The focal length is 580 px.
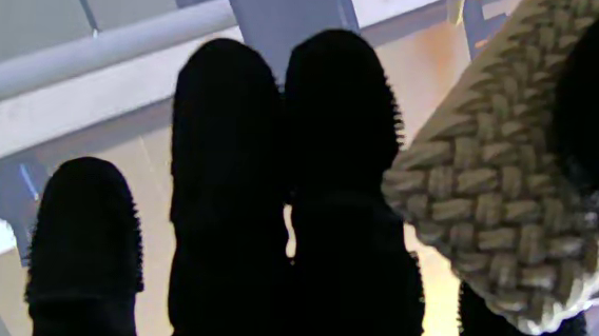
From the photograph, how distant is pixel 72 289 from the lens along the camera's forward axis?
11.0cm

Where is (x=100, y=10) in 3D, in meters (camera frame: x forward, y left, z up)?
(0.336, 0.111, 0.088)

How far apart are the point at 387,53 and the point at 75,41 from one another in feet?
0.699

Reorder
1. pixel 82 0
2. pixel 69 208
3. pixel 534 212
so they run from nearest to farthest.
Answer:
pixel 534 212 < pixel 69 208 < pixel 82 0

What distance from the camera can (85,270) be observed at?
110mm

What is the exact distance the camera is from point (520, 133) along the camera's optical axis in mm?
86

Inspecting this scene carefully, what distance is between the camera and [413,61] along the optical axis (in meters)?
0.441

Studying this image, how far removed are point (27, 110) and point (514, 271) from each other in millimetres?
302

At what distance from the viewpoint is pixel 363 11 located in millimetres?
415

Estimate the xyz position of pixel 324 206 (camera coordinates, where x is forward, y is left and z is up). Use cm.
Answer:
(9.5, -0.4, -0.7)

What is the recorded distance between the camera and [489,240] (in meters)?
0.085

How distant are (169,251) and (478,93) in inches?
11.93

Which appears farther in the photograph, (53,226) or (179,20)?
(179,20)

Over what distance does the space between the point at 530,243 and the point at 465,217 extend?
0.011m

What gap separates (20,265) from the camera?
32.8 centimetres

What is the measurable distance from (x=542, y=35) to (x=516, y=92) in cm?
1.1

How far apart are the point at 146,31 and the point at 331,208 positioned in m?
0.284

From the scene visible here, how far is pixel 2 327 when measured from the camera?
32.7 centimetres

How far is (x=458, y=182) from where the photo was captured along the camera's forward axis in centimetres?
8.6

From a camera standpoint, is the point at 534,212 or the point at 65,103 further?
the point at 65,103

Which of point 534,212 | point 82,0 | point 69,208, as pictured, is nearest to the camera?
point 534,212

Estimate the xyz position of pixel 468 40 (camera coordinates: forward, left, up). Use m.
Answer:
(0.465, -0.139, 0.103)

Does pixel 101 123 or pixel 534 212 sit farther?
pixel 101 123
